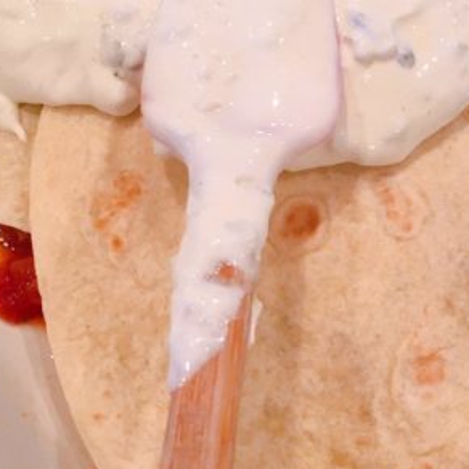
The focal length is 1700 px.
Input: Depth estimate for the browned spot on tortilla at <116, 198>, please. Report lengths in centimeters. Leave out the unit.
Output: 47.7
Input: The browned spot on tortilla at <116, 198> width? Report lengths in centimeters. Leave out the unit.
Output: 0.8
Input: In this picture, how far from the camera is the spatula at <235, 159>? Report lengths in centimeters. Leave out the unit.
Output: 44.3
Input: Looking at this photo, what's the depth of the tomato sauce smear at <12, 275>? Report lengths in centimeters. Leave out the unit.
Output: 50.3
